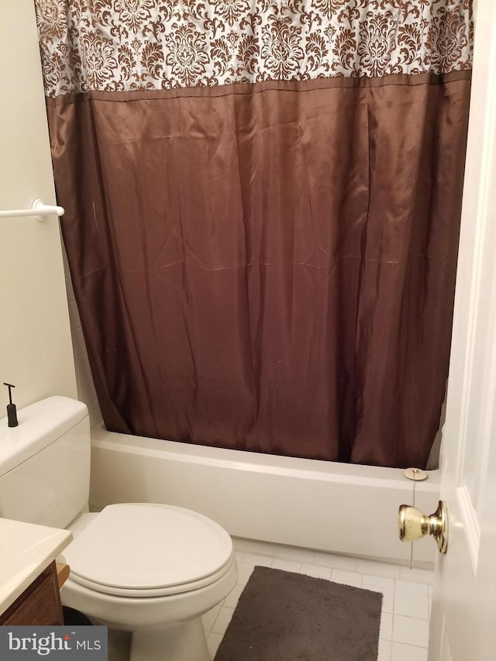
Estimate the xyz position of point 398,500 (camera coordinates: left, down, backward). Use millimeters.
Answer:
(-498, 560, -1803)

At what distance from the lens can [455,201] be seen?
1.66 metres

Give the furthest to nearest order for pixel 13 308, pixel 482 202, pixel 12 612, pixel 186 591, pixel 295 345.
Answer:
pixel 295 345 → pixel 13 308 → pixel 186 591 → pixel 12 612 → pixel 482 202

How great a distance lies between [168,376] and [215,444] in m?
0.32

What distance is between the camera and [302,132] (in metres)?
1.72

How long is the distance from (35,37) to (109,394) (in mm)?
1252

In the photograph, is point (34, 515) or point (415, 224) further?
point (415, 224)

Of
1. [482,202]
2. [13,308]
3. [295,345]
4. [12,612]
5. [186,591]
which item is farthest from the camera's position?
[295,345]

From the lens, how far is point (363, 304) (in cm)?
180

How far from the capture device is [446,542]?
77 cm

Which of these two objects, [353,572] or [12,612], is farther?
[353,572]

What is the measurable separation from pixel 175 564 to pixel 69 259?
1137mm

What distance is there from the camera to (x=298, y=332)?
1880mm

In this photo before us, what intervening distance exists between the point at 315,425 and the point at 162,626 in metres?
0.86

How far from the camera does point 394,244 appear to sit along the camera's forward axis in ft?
5.60

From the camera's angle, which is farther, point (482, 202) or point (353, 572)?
point (353, 572)

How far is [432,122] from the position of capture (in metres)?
1.63

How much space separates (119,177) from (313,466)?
48.1 inches

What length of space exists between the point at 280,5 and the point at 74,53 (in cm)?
72

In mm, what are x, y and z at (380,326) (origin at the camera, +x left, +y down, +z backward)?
(-431, -13, -1780)

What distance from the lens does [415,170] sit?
1.63 m

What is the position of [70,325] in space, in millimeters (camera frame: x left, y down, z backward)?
(671, -21, -2068)

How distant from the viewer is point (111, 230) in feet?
6.47
